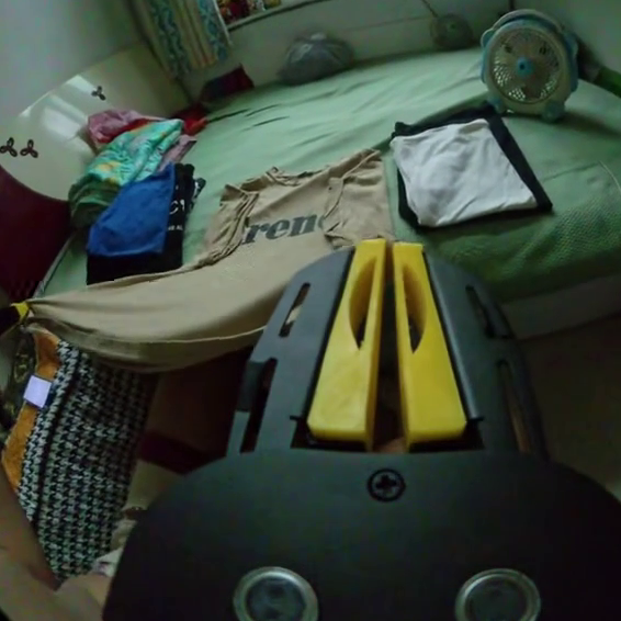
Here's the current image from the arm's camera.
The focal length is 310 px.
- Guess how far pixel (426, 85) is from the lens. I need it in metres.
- Roughly 1.035 m.
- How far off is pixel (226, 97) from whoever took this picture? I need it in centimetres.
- Pixel (226, 97) sits about 192.3 cm away.
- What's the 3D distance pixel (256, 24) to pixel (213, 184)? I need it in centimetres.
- Straight line: 148.6 cm.
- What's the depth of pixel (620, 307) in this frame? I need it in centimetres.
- Somewhere near 70.9 cm.
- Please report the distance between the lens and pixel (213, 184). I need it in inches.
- It's about 41.6 in away.
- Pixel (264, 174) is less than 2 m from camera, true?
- yes
